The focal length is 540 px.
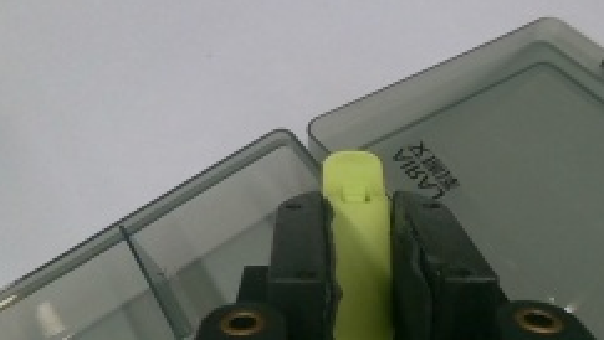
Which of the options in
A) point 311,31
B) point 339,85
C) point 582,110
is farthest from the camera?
point 311,31

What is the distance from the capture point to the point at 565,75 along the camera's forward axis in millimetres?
232

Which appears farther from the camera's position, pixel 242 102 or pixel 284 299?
pixel 242 102

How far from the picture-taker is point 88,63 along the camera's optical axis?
28.7 centimetres

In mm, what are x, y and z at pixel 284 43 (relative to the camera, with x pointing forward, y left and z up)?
(276, 9, 63)

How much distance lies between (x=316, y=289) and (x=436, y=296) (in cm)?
1.6

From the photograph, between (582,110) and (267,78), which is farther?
(267,78)

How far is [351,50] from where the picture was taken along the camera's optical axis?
0.876 ft

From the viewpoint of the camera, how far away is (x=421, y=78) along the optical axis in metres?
0.221

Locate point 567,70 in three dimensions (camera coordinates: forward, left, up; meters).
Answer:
(0.233, -0.115, 0.043)

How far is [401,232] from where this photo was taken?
0.088 m

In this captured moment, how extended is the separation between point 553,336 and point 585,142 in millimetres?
174

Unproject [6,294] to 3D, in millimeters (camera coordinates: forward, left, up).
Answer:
(165, 91, -38)

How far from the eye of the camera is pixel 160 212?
0.178m

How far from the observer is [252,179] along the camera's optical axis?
0.630 ft

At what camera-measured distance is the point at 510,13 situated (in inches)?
10.58

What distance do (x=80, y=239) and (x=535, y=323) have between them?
0.650 ft

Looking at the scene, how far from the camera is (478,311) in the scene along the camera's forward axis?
0.233ft

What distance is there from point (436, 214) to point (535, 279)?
11.4cm

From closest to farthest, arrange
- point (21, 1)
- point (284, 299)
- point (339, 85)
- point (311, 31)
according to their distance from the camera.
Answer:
point (284, 299) < point (339, 85) < point (311, 31) < point (21, 1)

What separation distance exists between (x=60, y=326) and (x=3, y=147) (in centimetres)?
11.2

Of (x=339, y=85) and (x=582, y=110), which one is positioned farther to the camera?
(x=339, y=85)

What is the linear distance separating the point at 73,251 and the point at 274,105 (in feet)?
0.378
